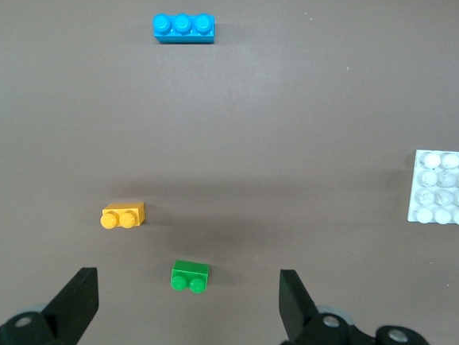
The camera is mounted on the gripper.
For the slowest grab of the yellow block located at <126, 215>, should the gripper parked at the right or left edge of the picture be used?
Right
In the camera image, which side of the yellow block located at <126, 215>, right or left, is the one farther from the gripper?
Left
